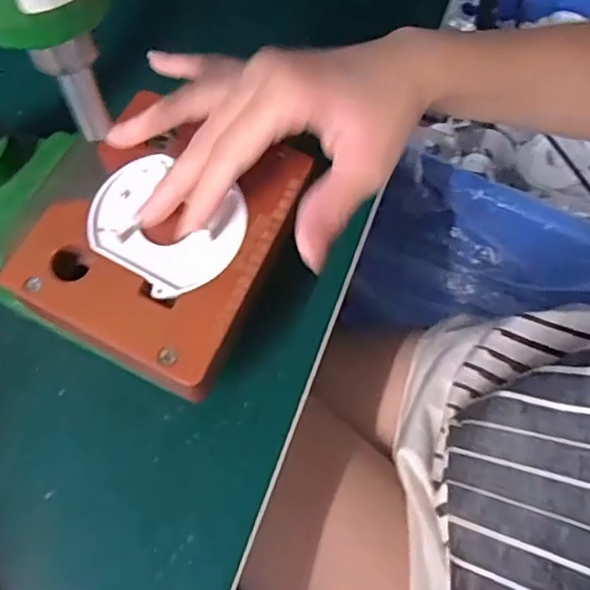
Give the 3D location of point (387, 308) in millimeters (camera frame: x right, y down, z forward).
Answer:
(108, 7, 715)

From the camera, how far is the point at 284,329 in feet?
1.011

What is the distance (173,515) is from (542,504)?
179mm

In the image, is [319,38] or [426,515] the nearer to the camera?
[426,515]

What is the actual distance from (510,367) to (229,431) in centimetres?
22.8

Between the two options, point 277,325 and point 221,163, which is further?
point 277,325

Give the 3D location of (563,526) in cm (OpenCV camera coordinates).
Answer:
(12.3, 10.1, 31.1)

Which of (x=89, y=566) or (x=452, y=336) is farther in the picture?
(x=452, y=336)

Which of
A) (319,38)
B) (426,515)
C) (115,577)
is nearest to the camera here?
(115,577)

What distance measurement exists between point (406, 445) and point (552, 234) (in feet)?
0.836

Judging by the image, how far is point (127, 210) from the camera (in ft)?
0.845

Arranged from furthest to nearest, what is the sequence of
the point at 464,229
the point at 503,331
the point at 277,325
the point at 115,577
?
the point at 464,229, the point at 503,331, the point at 277,325, the point at 115,577

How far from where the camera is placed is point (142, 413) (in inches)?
11.67

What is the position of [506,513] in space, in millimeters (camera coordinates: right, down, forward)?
(105, 103, 332)

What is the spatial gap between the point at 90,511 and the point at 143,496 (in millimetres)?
24

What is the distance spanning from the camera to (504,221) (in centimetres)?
56.1

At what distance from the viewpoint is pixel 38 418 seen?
29.0 cm

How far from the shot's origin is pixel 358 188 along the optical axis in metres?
0.225

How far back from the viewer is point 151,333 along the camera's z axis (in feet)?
0.780

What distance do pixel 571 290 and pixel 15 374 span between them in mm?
524

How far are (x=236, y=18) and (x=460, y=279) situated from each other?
37.8 centimetres

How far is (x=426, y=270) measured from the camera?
0.672 meters

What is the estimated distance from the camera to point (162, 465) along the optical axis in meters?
0.290
